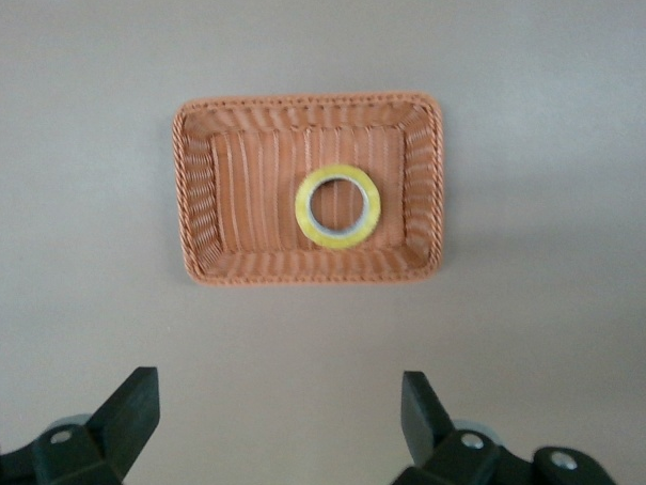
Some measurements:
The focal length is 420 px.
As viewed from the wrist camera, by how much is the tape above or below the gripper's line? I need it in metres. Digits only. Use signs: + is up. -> 0.024
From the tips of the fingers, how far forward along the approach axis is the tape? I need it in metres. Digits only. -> 0.421
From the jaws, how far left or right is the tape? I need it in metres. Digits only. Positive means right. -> 0.046
